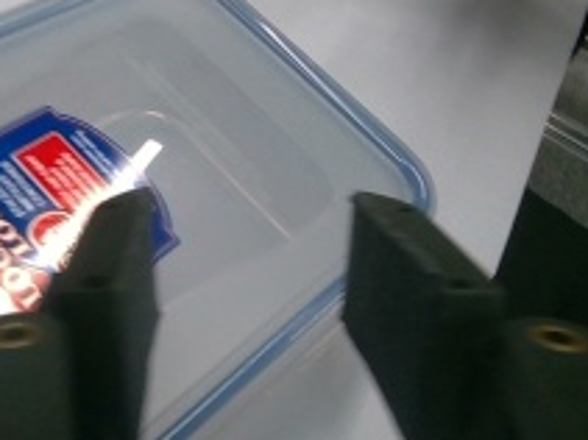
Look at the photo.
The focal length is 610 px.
What is the distance between the camera and the surface at 411,310?
[A] 2.4 cm
[B] 8.9 cm
[C] 4.6 cm
[D] 1.2 cm
B
What is the distance between the camera and the surface at 149,84?
[A] 15.4 cm
[B] 25.8 cm
B
What is the distance between the camera and the surface at 207,318?
[A] 20.8 cm
[B] 43.3 cm
A
What is the distance between the camera and the surface at 232,321?
[A] 21.1 cm
[B] 38.6 cm
[C] 70.8 cm
A
What is the distance between the camera and the surface at 6,12?
[A] 37.8 cm
[B] 25.2 cm
B
